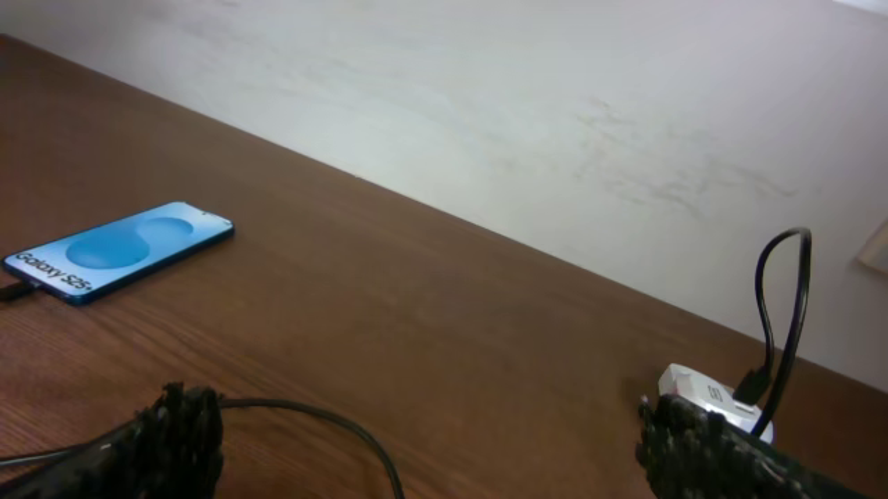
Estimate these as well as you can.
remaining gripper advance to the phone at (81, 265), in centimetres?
22.7
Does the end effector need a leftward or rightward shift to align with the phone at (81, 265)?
left
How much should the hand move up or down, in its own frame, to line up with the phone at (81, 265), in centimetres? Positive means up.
-8.1
